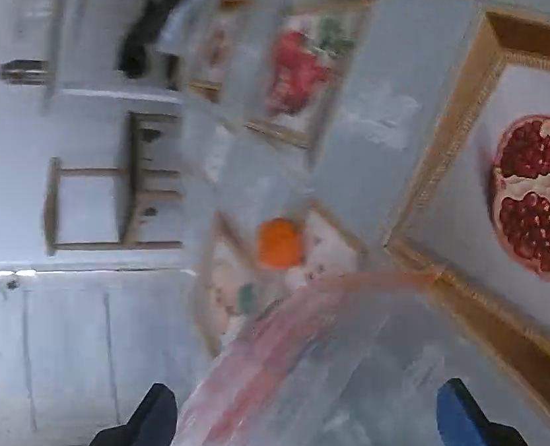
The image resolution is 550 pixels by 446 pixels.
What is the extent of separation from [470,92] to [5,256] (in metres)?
1.747

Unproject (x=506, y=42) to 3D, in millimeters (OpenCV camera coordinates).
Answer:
(94, -81, 140)

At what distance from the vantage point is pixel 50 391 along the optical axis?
1.506 metres

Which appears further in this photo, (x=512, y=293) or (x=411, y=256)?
(x=411, y=256)

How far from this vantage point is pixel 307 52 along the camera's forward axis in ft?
0.912

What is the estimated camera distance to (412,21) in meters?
0.189

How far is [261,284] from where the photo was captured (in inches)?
12.20

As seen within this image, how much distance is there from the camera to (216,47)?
0.457m

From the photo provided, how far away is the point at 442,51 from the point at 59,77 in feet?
3.843

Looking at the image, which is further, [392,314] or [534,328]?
[392,314]

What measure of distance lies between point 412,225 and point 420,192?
0.016m

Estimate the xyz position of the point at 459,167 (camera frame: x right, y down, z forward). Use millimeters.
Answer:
(79, -26, 162)

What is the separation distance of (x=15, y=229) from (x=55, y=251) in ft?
0.973

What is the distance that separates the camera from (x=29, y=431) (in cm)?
138.0

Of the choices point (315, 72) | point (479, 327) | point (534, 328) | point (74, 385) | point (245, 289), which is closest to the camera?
point (534, 328)

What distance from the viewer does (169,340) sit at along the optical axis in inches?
73.89

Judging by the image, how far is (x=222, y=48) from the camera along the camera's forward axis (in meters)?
0.439

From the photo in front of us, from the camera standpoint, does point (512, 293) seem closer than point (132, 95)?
Yes

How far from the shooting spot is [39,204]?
4.935 ft

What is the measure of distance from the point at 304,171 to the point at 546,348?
18.7 centimetres

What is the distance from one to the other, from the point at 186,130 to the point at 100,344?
5.045 feet

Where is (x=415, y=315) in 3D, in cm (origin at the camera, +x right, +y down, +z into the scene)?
(6.5, 4.2, 17.6)

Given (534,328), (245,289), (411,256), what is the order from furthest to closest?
(245,289) → (411,256) → (534,328)
